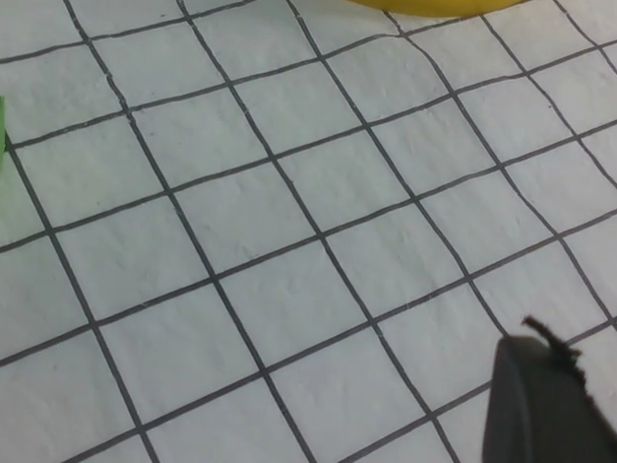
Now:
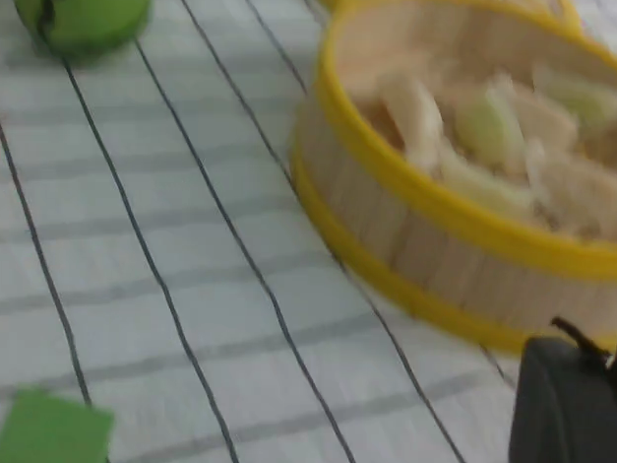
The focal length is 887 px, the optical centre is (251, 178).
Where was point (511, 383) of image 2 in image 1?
[410, 42]
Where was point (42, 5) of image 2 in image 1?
out of view
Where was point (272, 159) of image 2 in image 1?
out of view
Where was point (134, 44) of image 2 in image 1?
out of view
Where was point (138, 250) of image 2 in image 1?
out of view
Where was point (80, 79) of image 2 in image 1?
out of view
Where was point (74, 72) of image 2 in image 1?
out of view
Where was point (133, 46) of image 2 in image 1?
out of view
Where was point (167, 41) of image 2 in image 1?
out of view
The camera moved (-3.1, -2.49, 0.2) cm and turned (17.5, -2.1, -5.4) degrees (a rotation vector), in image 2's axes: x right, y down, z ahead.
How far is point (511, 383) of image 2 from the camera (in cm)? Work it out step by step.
In image 1: (410, 42)
Lens distortion: small
Corrected for the turn = (410, 42) rotated by (-17.5, 2.1, 5.4) degrees = (444, 332)
Disparity in x = 444 - 511 = -67 px
Pixels from centre = 444 - 251 = 193 px
Depth = (focal length · move right - pixels from centre · move ahead) / disparity = (887 · (-3.1) - 193 · 0.2) / (-67) = (-2749.7 - 38.6) / (-67) = -2788.3 / (-67) = 41.6 cm
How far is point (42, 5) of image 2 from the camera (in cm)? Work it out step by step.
In image 1: out of view, so can't triangulate
Depth by eye ≈ 47.5 cm
